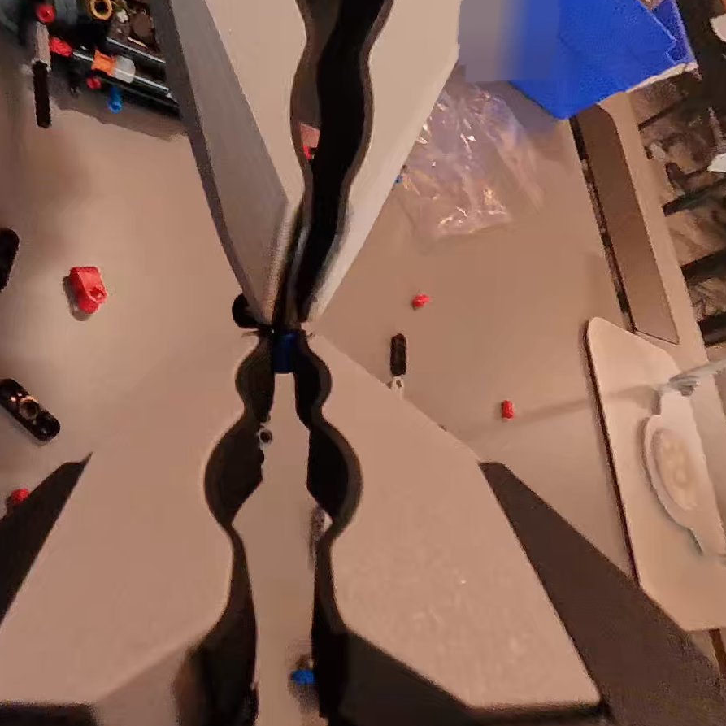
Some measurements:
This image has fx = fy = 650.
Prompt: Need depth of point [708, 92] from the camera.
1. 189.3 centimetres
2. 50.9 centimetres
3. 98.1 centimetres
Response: 1.

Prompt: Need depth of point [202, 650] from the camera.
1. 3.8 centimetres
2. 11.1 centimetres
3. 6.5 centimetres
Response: 3.

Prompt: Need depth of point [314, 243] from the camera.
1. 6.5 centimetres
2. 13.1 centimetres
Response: 2.

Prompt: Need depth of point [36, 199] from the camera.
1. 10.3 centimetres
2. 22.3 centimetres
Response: 2.

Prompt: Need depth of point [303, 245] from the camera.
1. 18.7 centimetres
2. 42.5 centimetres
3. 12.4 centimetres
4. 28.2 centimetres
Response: 3.

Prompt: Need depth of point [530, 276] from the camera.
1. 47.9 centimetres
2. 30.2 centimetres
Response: 1.

